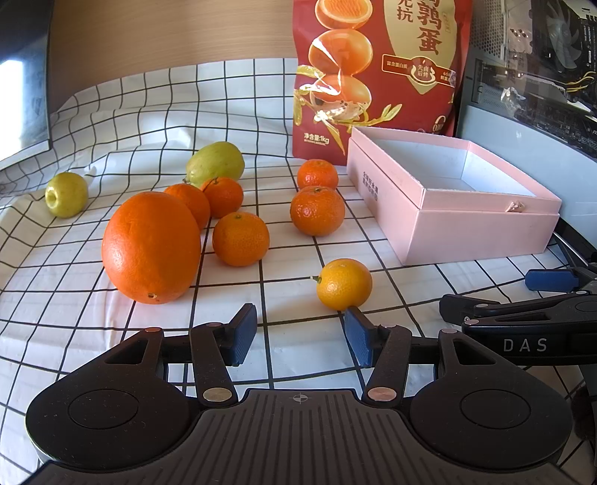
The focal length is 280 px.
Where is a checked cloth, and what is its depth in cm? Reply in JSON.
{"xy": [291, 261], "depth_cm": 21.7}
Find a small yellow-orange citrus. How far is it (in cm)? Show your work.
Position in the image: (344, 284)
Edge pixels: (316, 290), (371, 276)
Apparent size = sqrt((371 - 316)**2 + (290 - 276)**2) = 57 px
Physical size ~ 3.5 cm
Distance from the camera = focal length * physical size / apparent size = 280 * 3.5 / 57 = 17.2 cm
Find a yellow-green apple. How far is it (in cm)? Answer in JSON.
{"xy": [66, 194], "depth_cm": 25.2}
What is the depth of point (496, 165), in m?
0.298
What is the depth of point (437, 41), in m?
0.275
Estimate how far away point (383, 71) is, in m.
0.307
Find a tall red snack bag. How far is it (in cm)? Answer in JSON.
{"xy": [377, 75], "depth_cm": 31.1}
